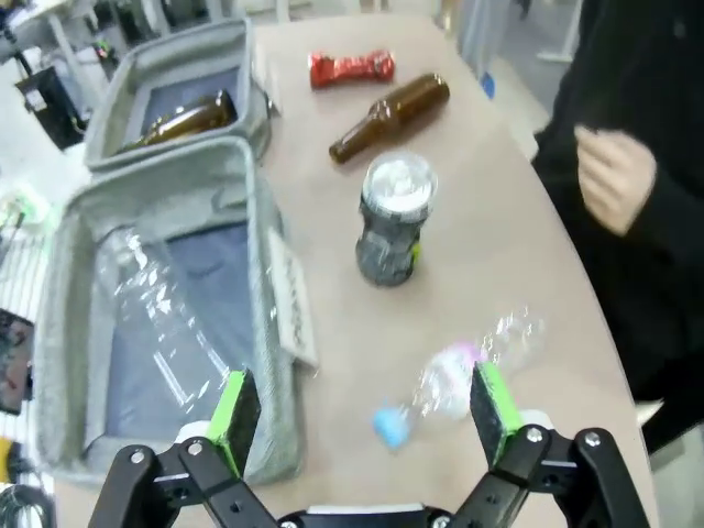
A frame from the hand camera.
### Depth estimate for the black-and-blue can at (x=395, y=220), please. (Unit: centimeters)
I'd say 28.7 centimetres.

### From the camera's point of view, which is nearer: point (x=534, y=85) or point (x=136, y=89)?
Point (x=136, y=89) is closer to the camera.

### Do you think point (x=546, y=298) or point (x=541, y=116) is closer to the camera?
It looks like point (x=546, y=298) is nearer.

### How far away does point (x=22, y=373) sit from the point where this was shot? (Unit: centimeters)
42.0 centimetres.

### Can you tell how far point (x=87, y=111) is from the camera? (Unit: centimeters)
186.4 centimetres or so.

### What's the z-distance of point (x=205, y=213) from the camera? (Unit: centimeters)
Its depth is about 41.1 centimetres.

